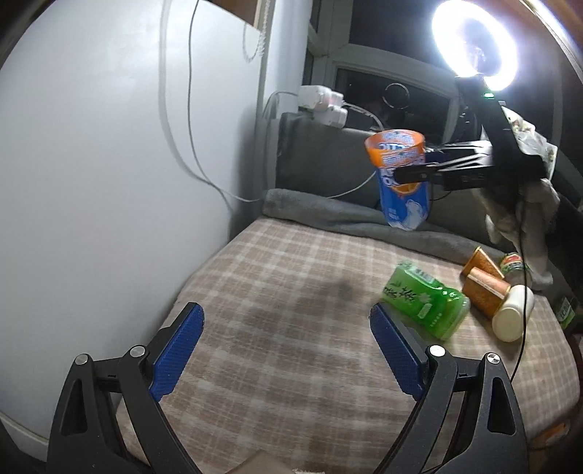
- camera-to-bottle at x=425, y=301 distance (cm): 22.9
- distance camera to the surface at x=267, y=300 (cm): 26.8
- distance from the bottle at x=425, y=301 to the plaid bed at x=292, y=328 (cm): 16.4
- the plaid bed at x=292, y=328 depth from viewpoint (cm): 23.6
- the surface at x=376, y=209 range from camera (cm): 43.7
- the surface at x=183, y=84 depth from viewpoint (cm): 20.3
